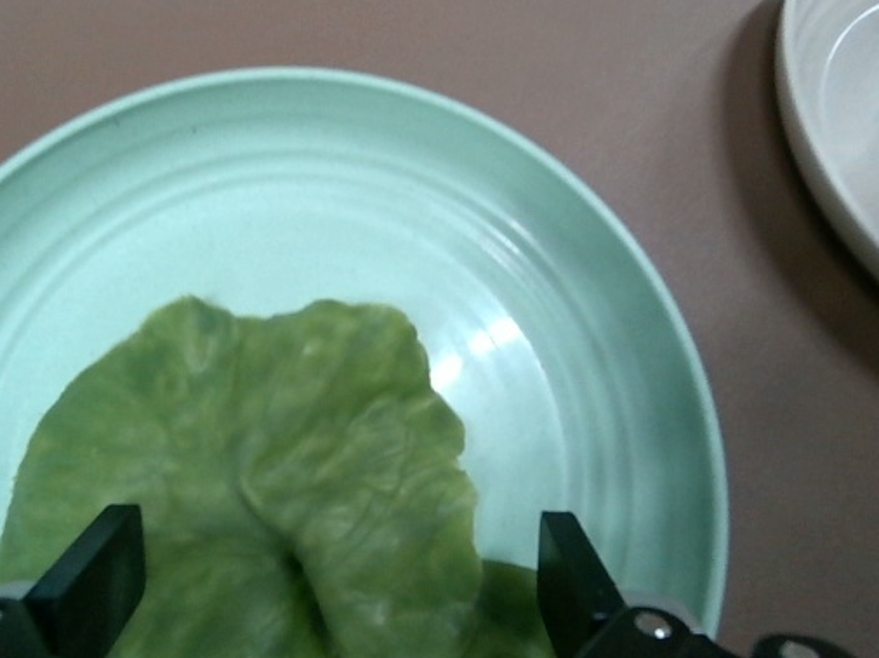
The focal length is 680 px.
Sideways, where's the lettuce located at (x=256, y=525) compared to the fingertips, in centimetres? 1.9 centimetres left.
